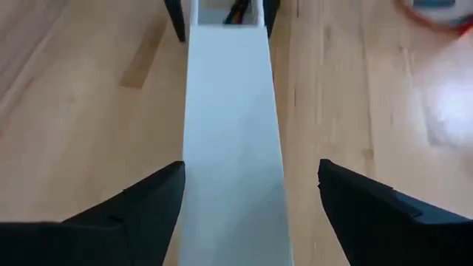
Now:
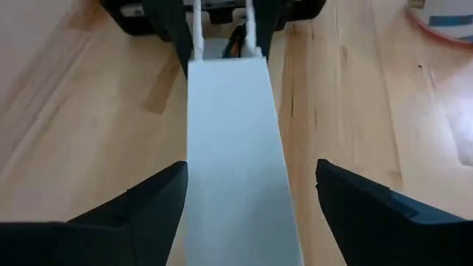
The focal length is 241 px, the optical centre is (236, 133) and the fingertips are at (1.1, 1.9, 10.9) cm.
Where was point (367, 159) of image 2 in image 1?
[343, 138]
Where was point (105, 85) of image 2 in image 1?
[83, 54]
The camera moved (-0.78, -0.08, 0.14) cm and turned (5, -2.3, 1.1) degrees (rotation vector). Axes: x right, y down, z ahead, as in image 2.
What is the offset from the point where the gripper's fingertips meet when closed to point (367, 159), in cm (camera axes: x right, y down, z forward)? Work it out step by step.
In image 1: (343, 138)
Lens distortion: small, but the parallax is too slight for a reliable depth
Depth ≈ 17.0 cm
Right of the camera ≈ 9.4 cm
Down from the camera ≈ 1.8 cm
From the fingertips = (right, down, depth) - fingertips = (9.4, 1.8, 17.0) - (1.1, 1.9, 10.9) = (8.3, -0.1, 6.1) cm
Between the fingers? no
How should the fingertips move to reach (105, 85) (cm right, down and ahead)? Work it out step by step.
In image 1: (83, 54)
Lens distortion: small
With the camera's turn undone = (83, 54) rotated by (-5, 2.3, -1.1) degrees = (98, 81)
Shift in x = 98 - 105 = -7 px, too small to triangulate
Depth ≈ 20.2 cm
Right of the camera = (x - centre x) * depth / focal length = (105 - 236) * 20.2 / 241 = -11.0 cm
Down from the camera = (y - centre y) * depth / focal length = (85 - 133) * 20.2 / 241 = -4.0 cm
From the fingertips = (right, down, depth) - fingertips = (-11.0, -4.0, 20.2) - (1.1, 1.9, 10.9) = (-12.1, -5.9, 9.3) cm
Between the fingers? no
